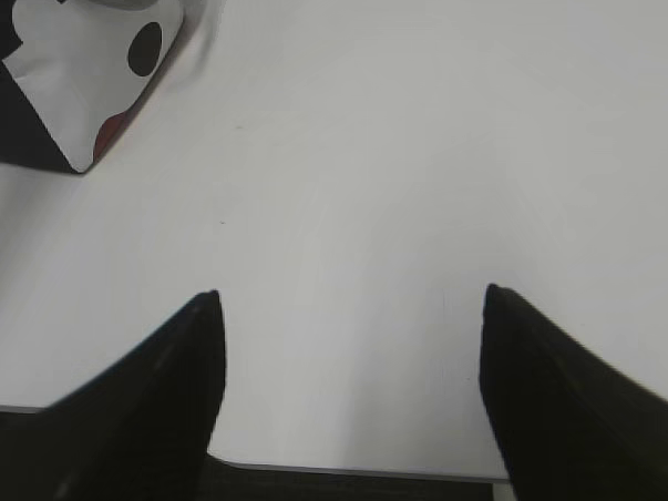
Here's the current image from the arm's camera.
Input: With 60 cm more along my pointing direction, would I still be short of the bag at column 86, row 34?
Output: No
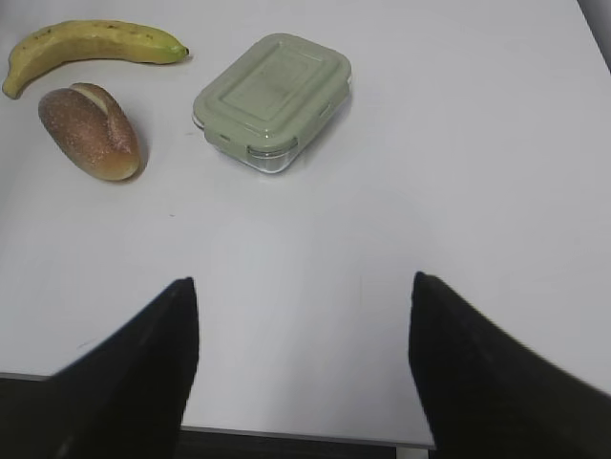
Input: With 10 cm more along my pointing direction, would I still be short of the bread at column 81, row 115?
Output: Yes
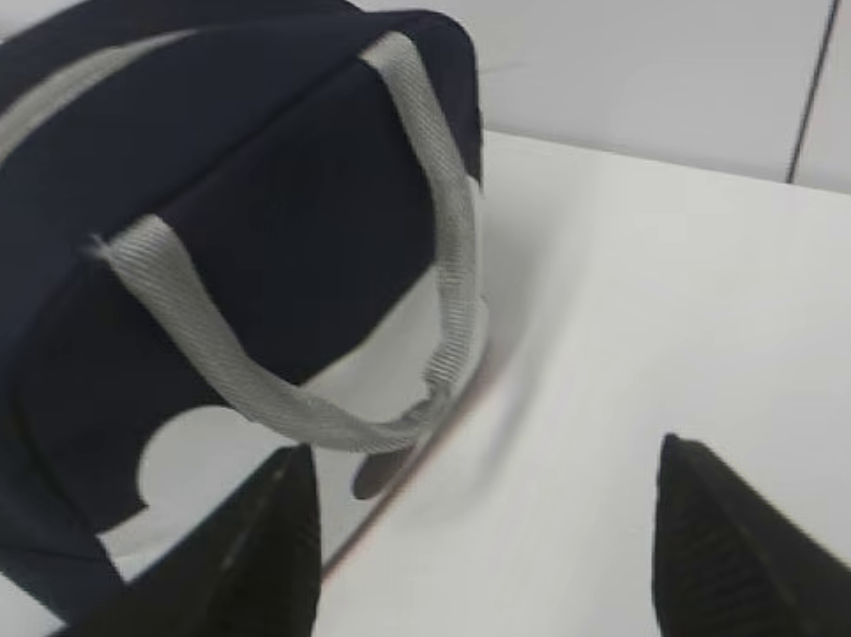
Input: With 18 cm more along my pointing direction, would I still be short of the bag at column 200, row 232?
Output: No
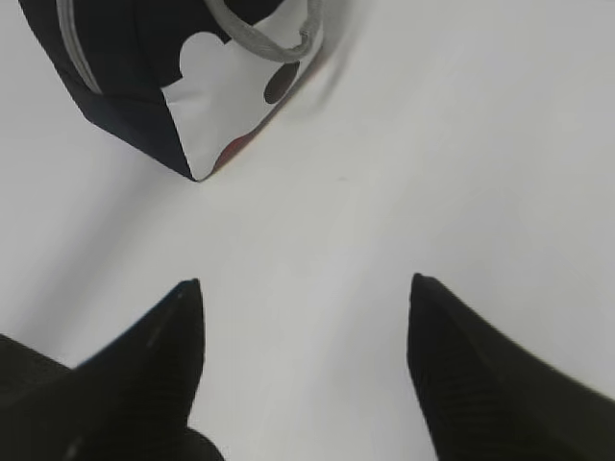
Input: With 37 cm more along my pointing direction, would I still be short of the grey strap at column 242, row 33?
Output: No
